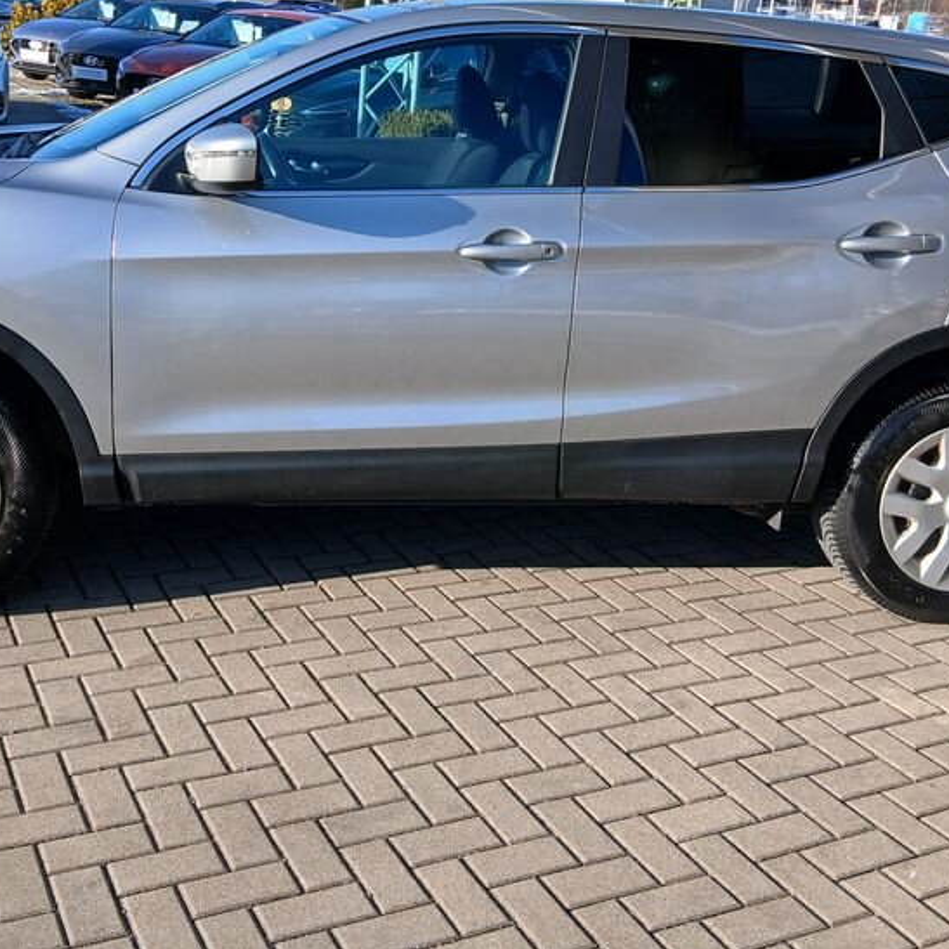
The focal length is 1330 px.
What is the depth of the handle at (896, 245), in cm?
326.4
